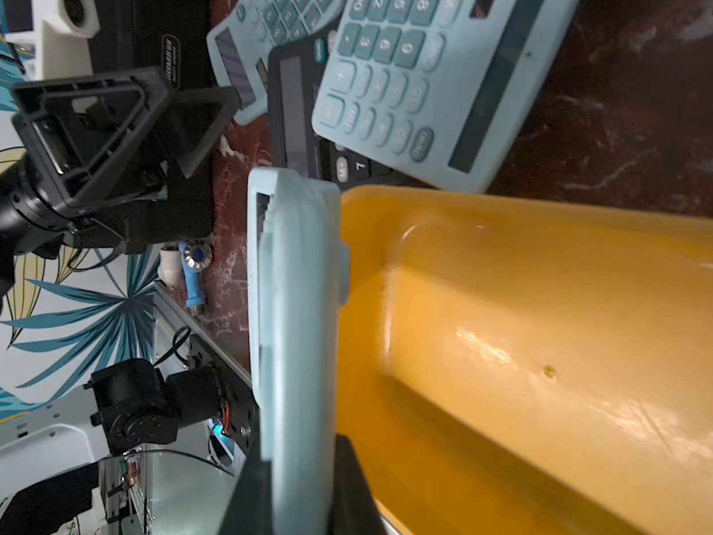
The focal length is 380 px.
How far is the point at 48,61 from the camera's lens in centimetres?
21.8

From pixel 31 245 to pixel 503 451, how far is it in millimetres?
350

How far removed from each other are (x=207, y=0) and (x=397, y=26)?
1.181 ft

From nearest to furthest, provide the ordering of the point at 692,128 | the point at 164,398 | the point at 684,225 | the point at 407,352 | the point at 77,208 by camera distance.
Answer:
1. the point at 684,225
2. the point at 692,128
3. the point at 77,208
4. the point at 407,352
5. the point at 164,398

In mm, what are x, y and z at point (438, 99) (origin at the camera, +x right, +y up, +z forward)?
(43, 85, 209)

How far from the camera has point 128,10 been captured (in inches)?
14.89

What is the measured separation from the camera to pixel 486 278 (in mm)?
228

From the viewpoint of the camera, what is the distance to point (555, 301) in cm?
20.5

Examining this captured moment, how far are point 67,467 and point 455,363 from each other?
0.405m

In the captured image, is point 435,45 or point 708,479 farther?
point 435,45

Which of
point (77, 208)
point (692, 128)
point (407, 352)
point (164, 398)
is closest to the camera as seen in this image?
point (692, 128)

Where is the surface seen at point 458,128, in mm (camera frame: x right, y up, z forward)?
(50, 66, 199)

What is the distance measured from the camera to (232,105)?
28.4cm

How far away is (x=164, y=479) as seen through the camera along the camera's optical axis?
739mm

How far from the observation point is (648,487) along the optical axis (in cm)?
19.1

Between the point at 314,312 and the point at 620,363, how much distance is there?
0.585 ft

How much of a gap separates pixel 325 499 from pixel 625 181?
0.186 metres

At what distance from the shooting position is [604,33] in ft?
0.608

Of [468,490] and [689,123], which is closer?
[689,123]

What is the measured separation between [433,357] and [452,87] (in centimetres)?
15.0

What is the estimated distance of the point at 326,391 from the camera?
67 mm

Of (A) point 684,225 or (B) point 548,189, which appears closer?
(A) point 684,225

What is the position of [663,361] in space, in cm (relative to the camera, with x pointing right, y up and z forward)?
(12.5, -3.5, 18.1)
